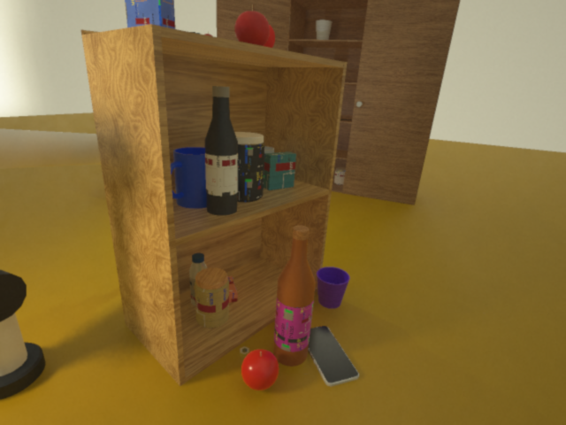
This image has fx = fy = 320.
> What's the camera's distance to the jar at (211,297)?
About 707 millimeters.
> Find which of the phone at (330,357) and the spot at (123,37) lies farther from the camera.
The phone at (330,357).
> whether the spot at (83,207) is farther from the viewer than the bottle at (294,304)
Yes.
> I need the actual distance from the phone at (330,357) to the bottle at (294,304), not the on-screen one.
About 176 millimeters.
